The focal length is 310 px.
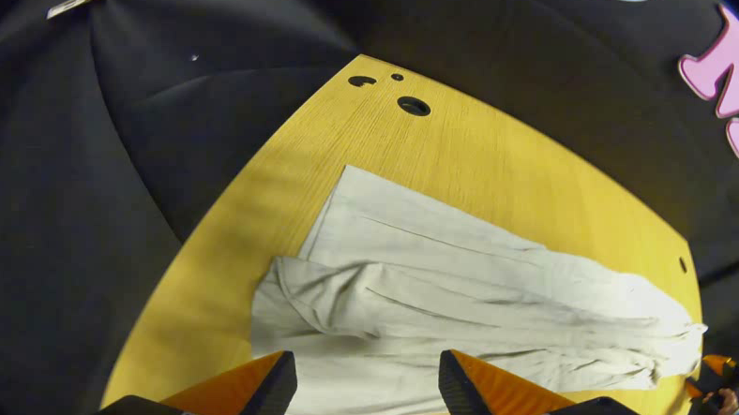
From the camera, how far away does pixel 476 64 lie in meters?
0.457

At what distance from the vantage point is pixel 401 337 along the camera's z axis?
0.211 metres

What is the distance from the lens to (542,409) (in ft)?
0.204

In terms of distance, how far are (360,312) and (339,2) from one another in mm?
538

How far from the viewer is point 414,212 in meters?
0.303

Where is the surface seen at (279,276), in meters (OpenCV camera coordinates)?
(-0.069, 0.059, 0.214)

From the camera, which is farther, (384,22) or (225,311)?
(384,22)

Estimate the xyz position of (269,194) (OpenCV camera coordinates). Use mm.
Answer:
(-92, -14, 265)

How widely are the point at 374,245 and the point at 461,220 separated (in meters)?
0.111

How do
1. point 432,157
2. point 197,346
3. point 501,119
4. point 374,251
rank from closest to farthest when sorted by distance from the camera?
1. point 197,346
2. point 374,251
3. point 432,157
4. point 501,119

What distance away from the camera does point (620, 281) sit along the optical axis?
1.124ft

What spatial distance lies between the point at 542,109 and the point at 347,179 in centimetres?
44.1

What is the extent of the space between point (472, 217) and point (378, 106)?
0.748 ft

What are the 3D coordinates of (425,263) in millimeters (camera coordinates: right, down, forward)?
(51, 58, 267)

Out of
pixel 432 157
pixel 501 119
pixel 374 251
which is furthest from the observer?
pixel 501 119

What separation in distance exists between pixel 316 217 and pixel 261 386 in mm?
188

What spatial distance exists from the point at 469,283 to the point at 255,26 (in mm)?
548

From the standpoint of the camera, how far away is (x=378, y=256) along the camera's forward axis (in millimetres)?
258

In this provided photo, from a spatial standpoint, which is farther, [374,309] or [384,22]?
[384,22]

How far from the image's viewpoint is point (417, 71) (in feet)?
1.726

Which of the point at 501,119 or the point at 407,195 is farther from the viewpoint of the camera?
the point at 501,119

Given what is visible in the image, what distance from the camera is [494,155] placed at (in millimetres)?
429

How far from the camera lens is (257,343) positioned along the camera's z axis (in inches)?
7.09
